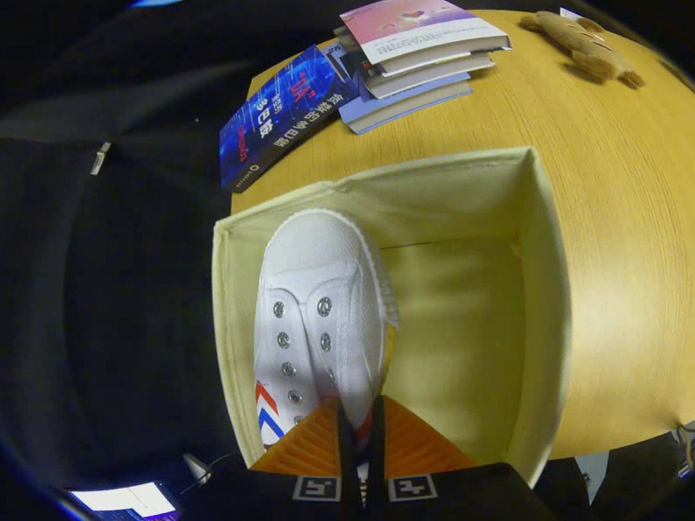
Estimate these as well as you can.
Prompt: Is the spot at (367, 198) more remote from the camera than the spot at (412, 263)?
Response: No

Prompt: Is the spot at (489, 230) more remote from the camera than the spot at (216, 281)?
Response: Yes

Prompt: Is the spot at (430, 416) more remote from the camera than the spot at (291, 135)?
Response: No

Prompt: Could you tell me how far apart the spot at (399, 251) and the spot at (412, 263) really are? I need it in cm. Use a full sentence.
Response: The spot at (412, 263) lies at a distance from the spot at (399, 251) of about 2.0 cm.

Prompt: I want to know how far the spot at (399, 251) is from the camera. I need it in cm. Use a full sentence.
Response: The spot at (399, 251) lies at roughly 29.4 cm from the camera.

